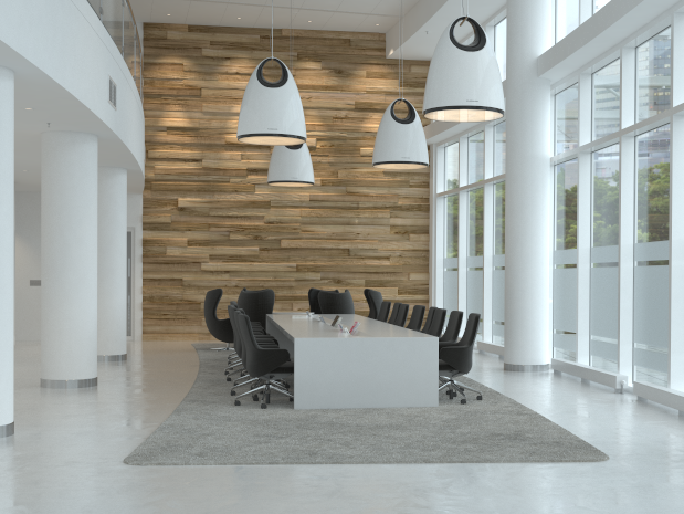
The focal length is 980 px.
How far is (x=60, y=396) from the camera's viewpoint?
36.9 ft

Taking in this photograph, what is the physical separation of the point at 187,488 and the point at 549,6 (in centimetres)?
1038

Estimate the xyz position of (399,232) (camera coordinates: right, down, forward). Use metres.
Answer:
(1.27, -0.53, 21.52)

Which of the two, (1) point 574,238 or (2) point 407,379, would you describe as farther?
(1) point 574,238

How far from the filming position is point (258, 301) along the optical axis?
16939 millimetres

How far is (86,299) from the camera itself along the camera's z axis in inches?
480

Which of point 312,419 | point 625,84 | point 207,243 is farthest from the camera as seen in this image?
point 207,243

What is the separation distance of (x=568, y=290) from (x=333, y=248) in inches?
310

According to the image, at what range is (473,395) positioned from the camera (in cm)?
1117

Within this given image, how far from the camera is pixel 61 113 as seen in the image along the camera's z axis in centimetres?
1081

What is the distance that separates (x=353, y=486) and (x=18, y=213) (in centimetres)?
1623

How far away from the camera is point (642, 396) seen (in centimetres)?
1050

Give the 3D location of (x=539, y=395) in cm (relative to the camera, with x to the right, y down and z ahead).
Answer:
(231, 161, 1126)

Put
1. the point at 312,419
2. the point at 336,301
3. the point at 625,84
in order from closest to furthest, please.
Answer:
the point at 312,419
the point at 625,84
the point at 336,301

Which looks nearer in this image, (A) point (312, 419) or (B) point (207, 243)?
(A) point (312, 419)

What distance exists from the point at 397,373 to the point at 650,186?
3895 millimetres

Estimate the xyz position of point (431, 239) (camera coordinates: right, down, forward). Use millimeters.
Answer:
(1964, -385, 21391)

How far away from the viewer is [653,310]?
11206 millimetres

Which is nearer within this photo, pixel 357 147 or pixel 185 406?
pixel 185 406

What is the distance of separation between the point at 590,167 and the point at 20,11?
321 inches

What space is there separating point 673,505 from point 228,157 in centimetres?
1650

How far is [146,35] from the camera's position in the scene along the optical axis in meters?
21.2

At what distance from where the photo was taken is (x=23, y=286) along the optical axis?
20.9 metres
